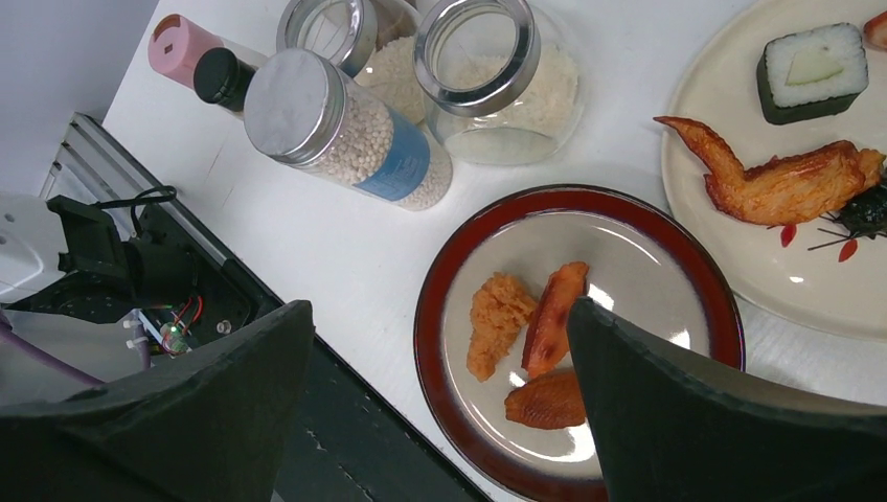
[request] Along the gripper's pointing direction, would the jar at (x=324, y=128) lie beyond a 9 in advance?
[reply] Nope
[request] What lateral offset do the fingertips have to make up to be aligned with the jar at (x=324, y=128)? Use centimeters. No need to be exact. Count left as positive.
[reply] 6
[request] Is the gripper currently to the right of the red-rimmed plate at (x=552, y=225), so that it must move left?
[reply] Nope
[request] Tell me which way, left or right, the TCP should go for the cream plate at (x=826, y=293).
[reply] right
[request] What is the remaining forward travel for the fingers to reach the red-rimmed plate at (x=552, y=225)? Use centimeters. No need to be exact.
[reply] 13
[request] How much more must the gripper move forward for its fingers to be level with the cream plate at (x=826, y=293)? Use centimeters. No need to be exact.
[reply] 6
